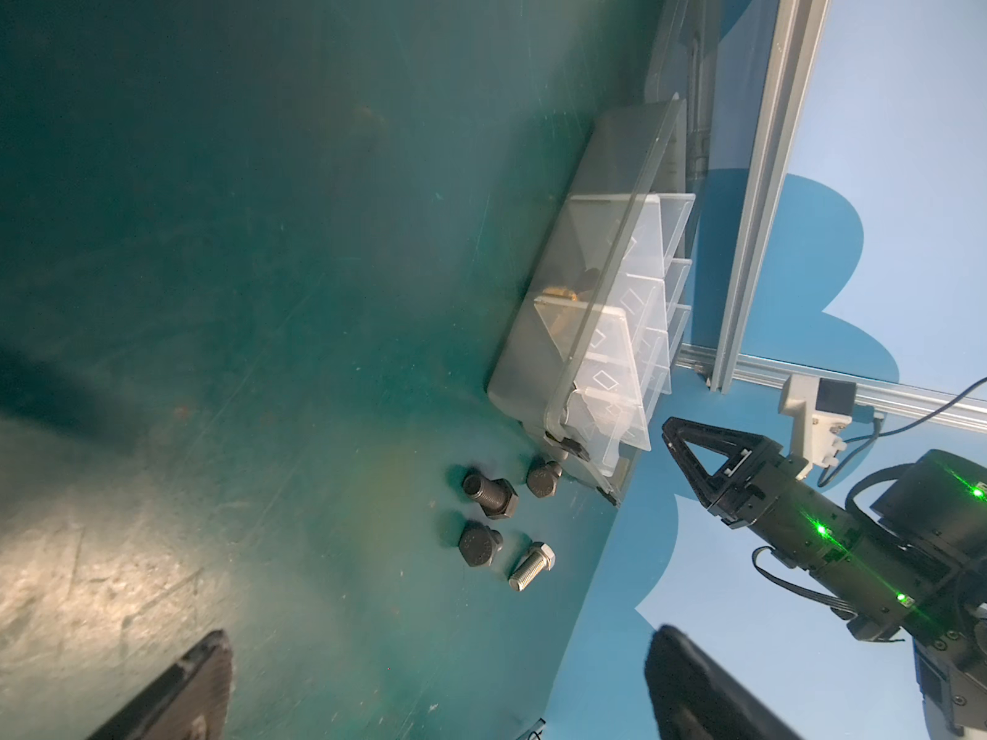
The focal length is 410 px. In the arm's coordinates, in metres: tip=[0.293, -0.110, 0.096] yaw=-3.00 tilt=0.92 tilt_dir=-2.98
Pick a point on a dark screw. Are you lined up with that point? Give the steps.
Dark screw: at (480, 541)
Where the gripper would land if lowered straight down: (254, 477)
Gap right in the picture ≈ 0.124 m
Gap up in the picture ≈ -0.118 m
Picture right, in the arm's axes = (cos(yaw), sin(yaw)) = (cos(-3.00), sin(-3.00)) = (-0.990, -0.141)
Picture up, in the arm's axes = (-sin(yaw), cos(yaw)) = (0.141, -0.990)
Move = gap right · picture right + gap up · picture up = 0.124 · (-0.990, -0.141) + (-0.118) · (0.141, -0.990) = (-0.139, 0.099) m
New position = tip + move = (0.293, -0.110) + (-0.139, 0.099) = (0.154, -0.011) m
Distance to move = √((-0.139)² + 0.099²) = 0.171 m
Lined up (within 0.02 m)? 0.171 ≥ 0.02, so no
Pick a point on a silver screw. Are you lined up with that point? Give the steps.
Silver screw: at (542, 559)
Where the gripper would land if lowered straight down: (254, 477)
Gap right in the picture ≈ 0.225 m
Gap up in the picture ≈ -0.216 m
Picture right, in the arm's axes = (cos(yaw), sin(yaw)) = (cos(-3.00), sin(-3.00)) = (-0.990, -0.141)
Picture up, in the arm's axes = (-sin(yaw), cos(yaw)) = (0.141, -0.990)
Move = gap right · picture right + gap up · picture up = 0.225 · (-0.990, -0.141) + (-0.216) · (0.141, -0.990) = (-0.253, 0.182) m
New position = tip + move = (0.293, -0.110) + (-0.253, 0.182) = (0.040, 0.072) m
Distance to move = √((-0.253)² + 0.182²) = 0.312 m
Lined up (within 0.02 m)? 0.312 ≥ 0.02, so no
